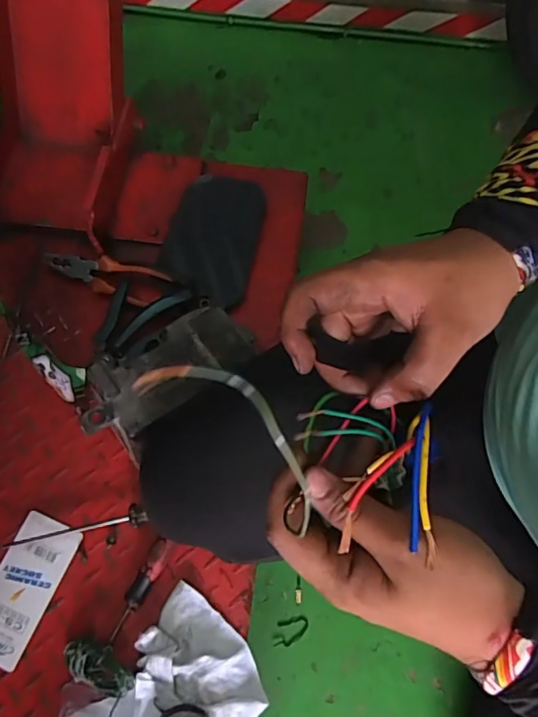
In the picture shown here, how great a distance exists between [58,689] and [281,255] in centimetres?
54.6

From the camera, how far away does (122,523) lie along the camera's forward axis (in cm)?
56.6

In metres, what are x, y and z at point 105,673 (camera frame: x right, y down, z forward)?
(-0.166, 0.318, 0.513)

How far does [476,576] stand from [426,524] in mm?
35

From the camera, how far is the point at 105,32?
648 millimetres

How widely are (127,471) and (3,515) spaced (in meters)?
0.145

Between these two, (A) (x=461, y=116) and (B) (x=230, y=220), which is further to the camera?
(A) (x=461, y=116)

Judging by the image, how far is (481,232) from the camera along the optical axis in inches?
11.40

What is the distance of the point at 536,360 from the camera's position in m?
0.315

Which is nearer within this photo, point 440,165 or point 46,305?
point 46,305

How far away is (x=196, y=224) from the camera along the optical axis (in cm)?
66.8

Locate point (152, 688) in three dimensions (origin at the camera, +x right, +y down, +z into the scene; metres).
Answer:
(-0.116, 0.330, 0.508)

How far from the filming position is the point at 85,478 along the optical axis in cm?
59.5

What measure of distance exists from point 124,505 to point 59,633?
142 mm

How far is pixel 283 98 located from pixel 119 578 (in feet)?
2.880

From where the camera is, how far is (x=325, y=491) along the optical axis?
26.4cm

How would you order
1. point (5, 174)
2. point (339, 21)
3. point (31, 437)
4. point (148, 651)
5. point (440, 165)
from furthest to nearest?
point (339, 21) > point (440, 165) > point (5, 174) > point (31, 437) > point (148, 651)

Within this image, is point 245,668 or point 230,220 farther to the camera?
point 230,220

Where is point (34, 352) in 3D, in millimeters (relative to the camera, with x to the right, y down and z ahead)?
(-253, -6, 547)

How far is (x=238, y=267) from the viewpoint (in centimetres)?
66.3

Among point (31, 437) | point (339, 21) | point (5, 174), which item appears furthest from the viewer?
point (339, 21)

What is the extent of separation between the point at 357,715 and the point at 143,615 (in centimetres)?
31.9

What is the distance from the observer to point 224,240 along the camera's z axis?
670 mm
